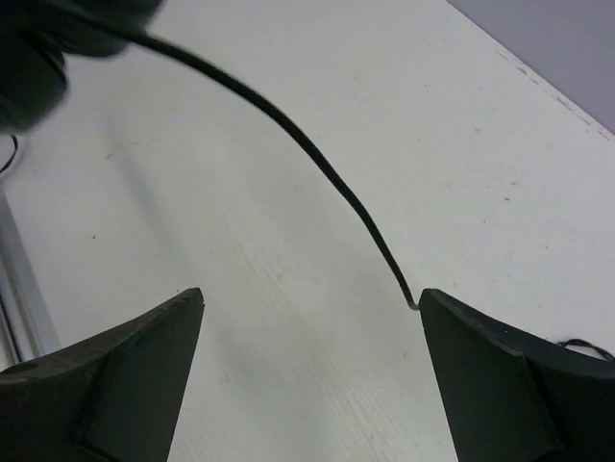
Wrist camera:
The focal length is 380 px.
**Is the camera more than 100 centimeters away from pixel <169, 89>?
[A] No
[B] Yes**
A

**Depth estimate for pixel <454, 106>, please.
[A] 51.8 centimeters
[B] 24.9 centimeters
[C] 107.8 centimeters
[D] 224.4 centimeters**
A

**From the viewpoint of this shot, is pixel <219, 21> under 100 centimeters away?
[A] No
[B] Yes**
B

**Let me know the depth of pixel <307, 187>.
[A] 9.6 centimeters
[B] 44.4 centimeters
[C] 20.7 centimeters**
B

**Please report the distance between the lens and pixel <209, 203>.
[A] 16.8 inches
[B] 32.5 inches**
A

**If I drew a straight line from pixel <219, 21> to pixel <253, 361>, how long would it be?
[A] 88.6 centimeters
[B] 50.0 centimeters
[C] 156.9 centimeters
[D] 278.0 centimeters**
B

